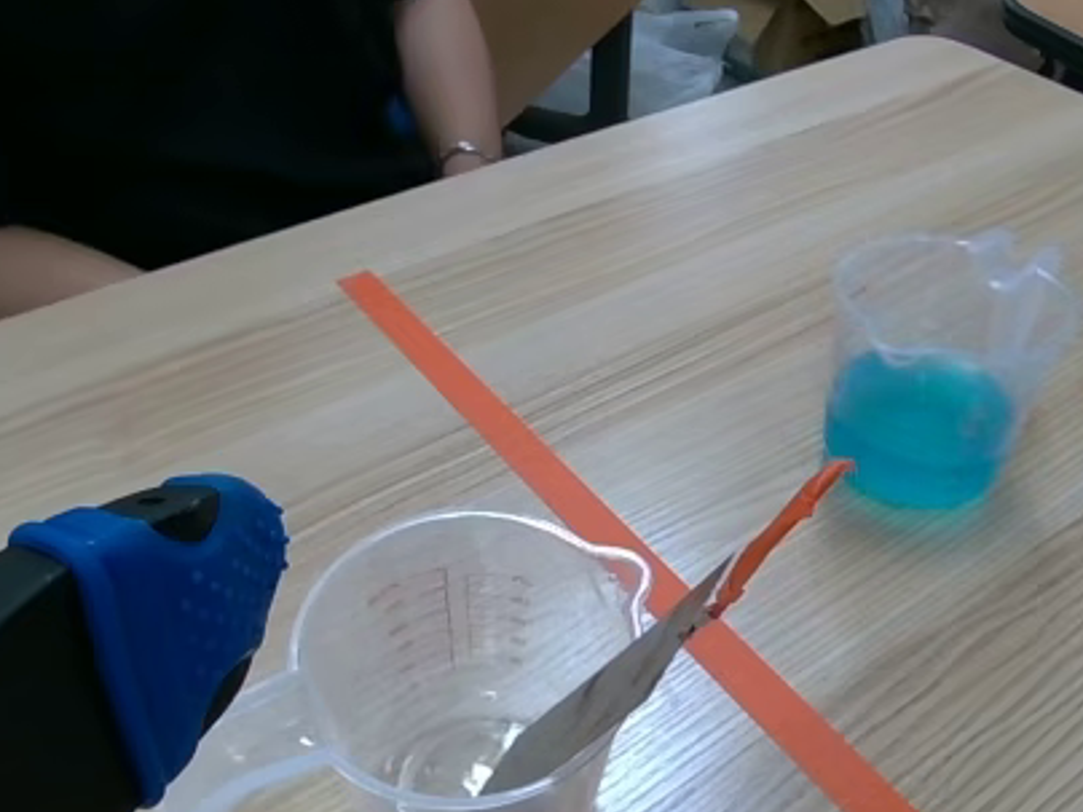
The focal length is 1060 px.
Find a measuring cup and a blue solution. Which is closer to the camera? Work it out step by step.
Measuring cup: at (950, 328), depth ≈ 46.4 cm
Blue solution: at (920, 427), depth ≈ 40.7 cm
Comparison: 40.7 < 46.4
Closer to the camera: blue solution
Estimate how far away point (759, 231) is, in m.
0.602
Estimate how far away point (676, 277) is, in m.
0.567
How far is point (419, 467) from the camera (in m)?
0.454
